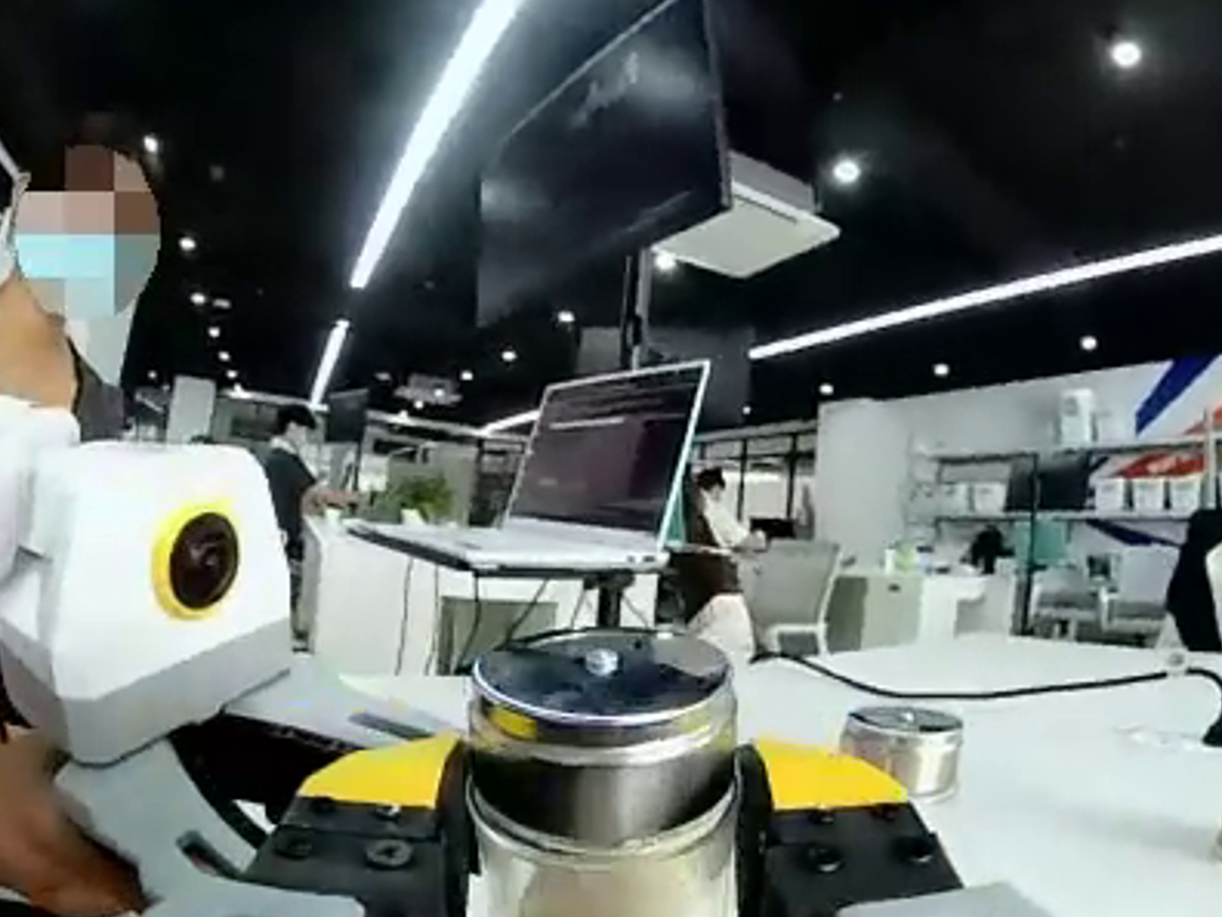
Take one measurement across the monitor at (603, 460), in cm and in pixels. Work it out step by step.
Actual size: about 21.7 cm
Edges: (589, 527), (622, 373)
Apparent size = sqrt((622 - 589)^2 + (527 - 373)^2) = 157 px
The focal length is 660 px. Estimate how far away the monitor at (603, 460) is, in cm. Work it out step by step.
Distance from the camera = focal length * actual size / apparent size = 660 * 21.7 / 157 = 91.2 cm
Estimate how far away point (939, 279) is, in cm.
414.9
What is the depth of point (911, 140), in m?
2.85
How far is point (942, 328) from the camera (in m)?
4.88
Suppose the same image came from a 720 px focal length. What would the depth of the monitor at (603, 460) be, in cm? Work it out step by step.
Distance from the camera = focal length * actual size / apparent size = 720 * 21.7 / 157 = 99.5 cm
